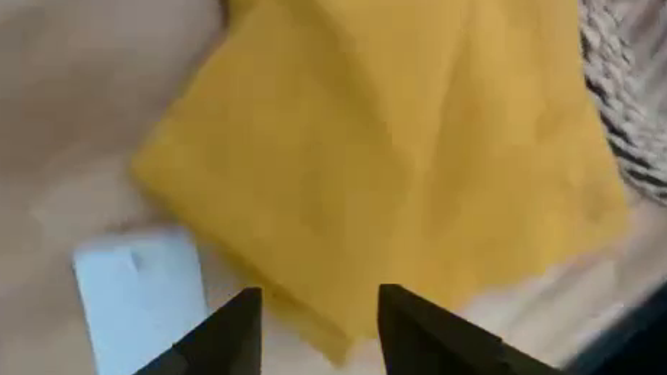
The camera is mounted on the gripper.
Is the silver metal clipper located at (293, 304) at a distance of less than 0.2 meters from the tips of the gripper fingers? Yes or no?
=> I can't spot any silver metal clipper.
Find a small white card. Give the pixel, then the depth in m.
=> (142, 303), 0.14 meters
